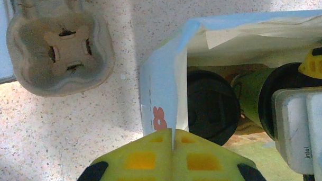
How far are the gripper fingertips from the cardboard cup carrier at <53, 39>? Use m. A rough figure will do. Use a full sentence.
The separation between the fingertips and the cardboard cup carrier at <53, 39> measures 0.24 meters.
